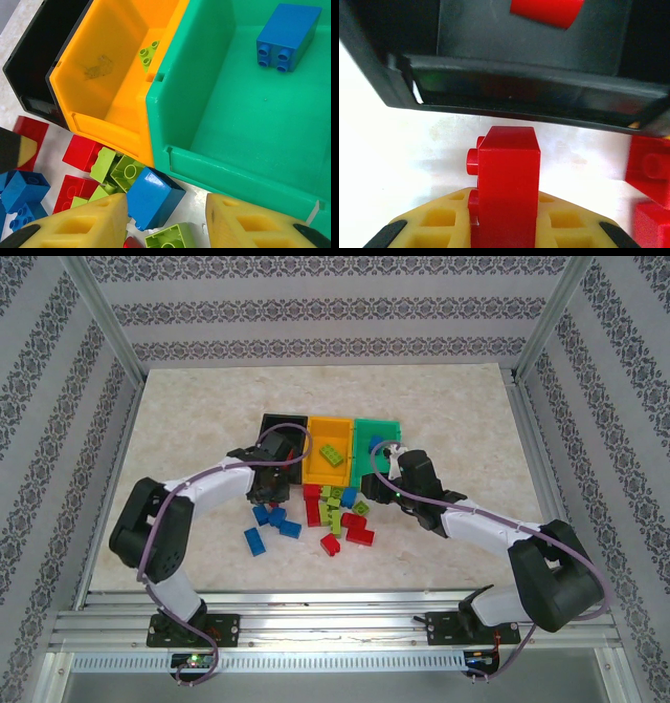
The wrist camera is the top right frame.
> how far do the fingers have to go forward to get to the black bin at (535,96)
Tell me briefly.
Roughly 6 mm ahead of the tips.
> Looking at this wrist-camera photo, should the end effector go up or down to be pointed right at the red lego at (507,170)? Answer in a sentence.
Move up in the image.
> How much lateral travel brings the tool tip in line with the black bin at (535,96)? Tell me briefly.
Close to 12 mm right.
> please estimate depth for the red lego at (507,170)
Tell me briefly.
Close to 63 mm.
